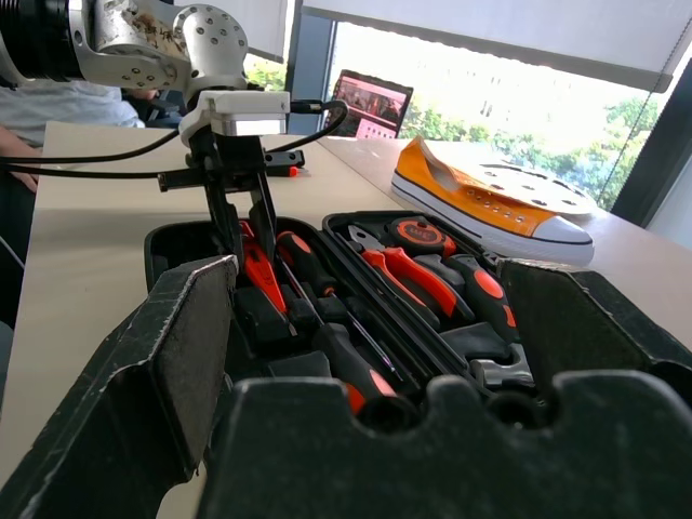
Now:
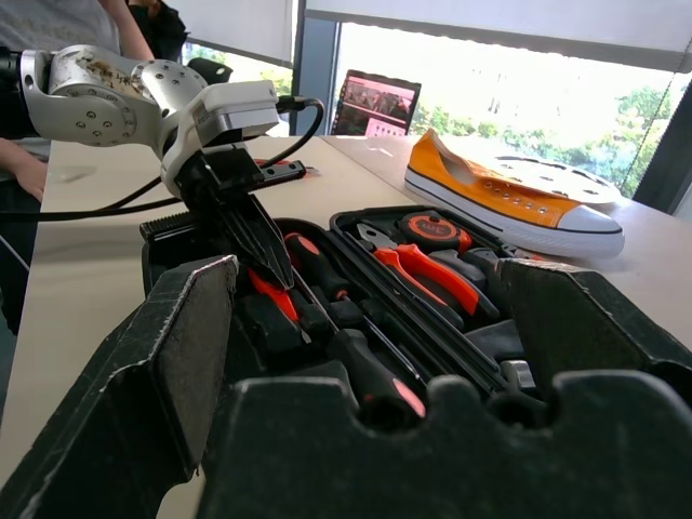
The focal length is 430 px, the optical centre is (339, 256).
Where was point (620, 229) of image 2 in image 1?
[590, 241]
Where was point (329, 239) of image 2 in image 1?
[320, 239]
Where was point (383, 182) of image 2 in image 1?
[371, 185]
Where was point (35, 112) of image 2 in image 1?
moved
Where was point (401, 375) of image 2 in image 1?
[378, 367]
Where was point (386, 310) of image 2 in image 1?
[369, 309]
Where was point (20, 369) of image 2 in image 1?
[24, 351]
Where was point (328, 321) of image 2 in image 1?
[314, 315]
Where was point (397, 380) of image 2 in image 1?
[373, 371]
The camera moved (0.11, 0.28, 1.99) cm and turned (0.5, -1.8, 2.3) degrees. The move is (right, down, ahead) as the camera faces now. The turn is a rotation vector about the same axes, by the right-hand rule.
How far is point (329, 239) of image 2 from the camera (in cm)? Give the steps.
In image 1: (320, 239)
Lens distortion: small
With the camera's turn undone = (320, 239) rotated by (-0.5, 1.8, -2.3) degrees = (333, 243)
Shift in x = 333 - 329 = 4 px, too small to triangulate
Depth ≈ 33.4 cm
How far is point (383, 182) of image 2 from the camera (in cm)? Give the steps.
In image 1: (371, 185)
Lens distortion: small
With the camera's turn undone = (371, 185) rotated by (-0.5, 1.8, -2.3) degrees = (382, 187)
Shift in y = 187 - 182 = 5 px, too small to triangulate
Depth ≈ 57.7 cm
